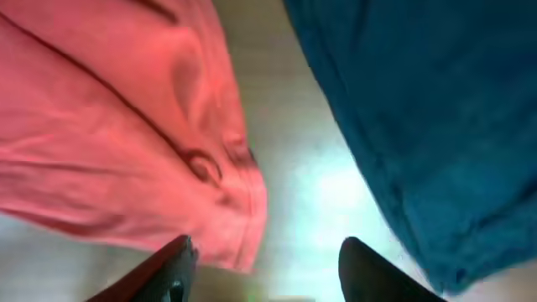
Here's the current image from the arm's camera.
> Tell the distance of the fingers tips to the dark blue cloth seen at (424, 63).
(1) 1.0 inches
(2) 2.1 inches
(3) 4.3 inches
(4) 8.9 inches
4
